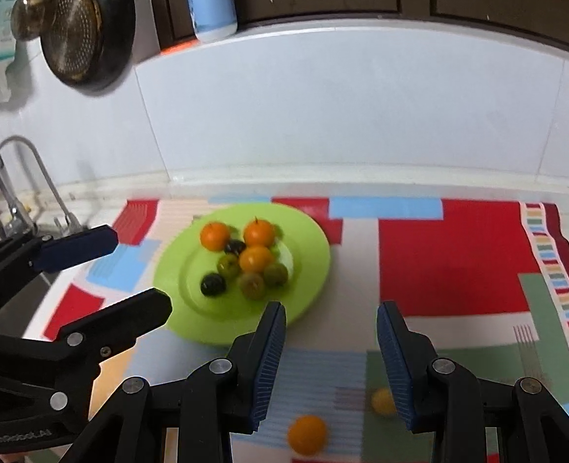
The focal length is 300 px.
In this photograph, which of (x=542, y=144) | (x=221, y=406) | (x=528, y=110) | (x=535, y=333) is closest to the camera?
(x=221, y=406)

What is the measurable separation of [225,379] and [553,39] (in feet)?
1.714

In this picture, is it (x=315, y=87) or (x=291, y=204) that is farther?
(x=291, y=204)

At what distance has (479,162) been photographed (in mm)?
342

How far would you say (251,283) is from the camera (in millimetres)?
312

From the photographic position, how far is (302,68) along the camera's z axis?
0.322 metres

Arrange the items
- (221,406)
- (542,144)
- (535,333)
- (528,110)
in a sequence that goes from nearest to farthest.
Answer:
1. (221,406)
2. (535,333)
3. (528,110)
4. (542,144)

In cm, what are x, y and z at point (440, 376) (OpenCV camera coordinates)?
(4.1, 4.0, 6.7)

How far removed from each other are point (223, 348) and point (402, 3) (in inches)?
18.05

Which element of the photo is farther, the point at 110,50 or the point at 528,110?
the point at 110,50

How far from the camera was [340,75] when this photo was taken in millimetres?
318

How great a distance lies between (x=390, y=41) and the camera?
27.4 centimetres

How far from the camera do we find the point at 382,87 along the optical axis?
31.4cm

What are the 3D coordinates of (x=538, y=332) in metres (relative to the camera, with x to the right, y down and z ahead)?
(0.258, 0.109, 0.218)

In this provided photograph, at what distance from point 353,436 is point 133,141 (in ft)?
1.661

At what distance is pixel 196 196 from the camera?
18.65 inches

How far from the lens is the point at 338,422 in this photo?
214mm

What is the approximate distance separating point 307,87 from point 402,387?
0.343m

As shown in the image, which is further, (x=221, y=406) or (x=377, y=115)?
(x=377, y=115)

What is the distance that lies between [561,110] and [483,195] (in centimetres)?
17.6

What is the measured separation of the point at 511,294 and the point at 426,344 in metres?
0.271

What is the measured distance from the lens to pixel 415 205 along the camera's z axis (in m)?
0.380

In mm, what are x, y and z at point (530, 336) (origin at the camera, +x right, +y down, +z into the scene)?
(246, 111, 219)
